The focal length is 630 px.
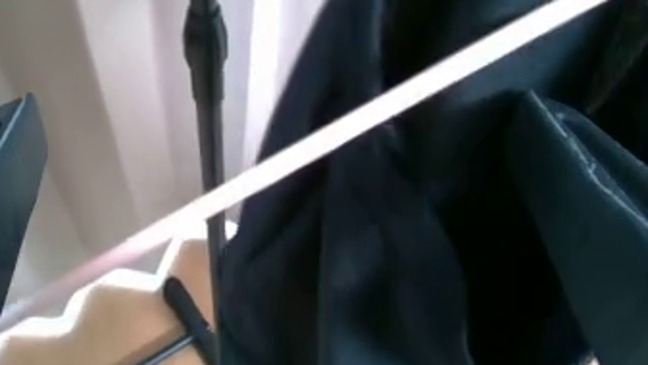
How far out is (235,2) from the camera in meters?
0.80

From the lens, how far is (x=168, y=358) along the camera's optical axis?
3.769 feet

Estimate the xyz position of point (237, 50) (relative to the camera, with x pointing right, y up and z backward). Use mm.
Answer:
(-123, 186, -861)

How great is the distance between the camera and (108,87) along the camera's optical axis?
761 millimetres

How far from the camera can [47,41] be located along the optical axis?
0.66 meters

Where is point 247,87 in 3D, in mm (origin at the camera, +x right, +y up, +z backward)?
(-117, 143, -920)

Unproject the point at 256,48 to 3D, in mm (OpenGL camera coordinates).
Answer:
(-97, 190, -871)

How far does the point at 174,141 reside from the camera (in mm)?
915

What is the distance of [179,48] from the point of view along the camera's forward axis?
778mm

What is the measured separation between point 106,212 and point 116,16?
0.37 m

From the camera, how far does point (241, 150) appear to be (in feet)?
3.40

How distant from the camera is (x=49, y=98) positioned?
2.350ft

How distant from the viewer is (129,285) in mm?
1213
